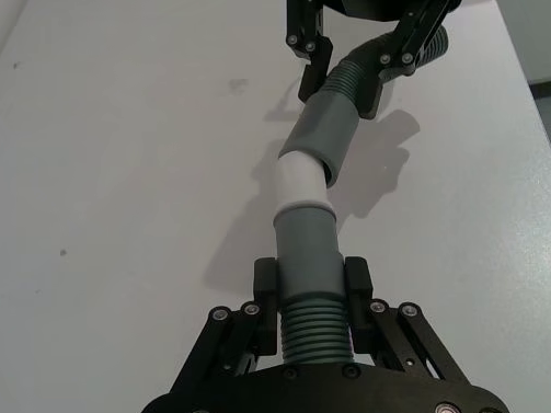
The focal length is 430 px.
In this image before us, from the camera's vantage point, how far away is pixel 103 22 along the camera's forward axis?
441 mm

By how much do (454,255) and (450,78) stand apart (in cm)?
13.3

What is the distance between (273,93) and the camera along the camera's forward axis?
13.01 inches

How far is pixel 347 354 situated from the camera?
13.7 centimetres

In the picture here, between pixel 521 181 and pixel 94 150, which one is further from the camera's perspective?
pixel 94 150

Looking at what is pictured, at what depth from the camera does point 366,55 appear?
7.52 inches

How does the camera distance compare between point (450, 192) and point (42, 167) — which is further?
point (42, 167)

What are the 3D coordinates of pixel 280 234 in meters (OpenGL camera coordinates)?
(0.002, -0.011, -0.161)

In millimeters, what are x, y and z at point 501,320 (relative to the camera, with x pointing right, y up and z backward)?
(110, -55, -202)

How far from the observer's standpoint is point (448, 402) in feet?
0.32

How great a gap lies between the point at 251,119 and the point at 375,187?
0.371 feet

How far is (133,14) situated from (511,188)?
383 millimetres

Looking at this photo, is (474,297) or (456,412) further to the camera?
(474,297)

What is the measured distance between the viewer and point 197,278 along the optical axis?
25.9 centimetres

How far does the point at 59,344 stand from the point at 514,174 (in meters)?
0.28

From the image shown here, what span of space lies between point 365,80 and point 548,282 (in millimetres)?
135

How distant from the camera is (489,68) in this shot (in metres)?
0.29

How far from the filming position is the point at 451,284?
217 mm

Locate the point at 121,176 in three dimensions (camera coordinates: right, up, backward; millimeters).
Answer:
(-111, 21, -317)

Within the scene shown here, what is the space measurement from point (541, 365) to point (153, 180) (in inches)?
10.11

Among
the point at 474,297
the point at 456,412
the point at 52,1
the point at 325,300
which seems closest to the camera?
the point at 456,412

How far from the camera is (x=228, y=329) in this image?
0.450ft

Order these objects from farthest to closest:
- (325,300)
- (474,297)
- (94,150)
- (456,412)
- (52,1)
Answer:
(52,1) → (94,150) → (474,297) → (325,300) → (456,412)
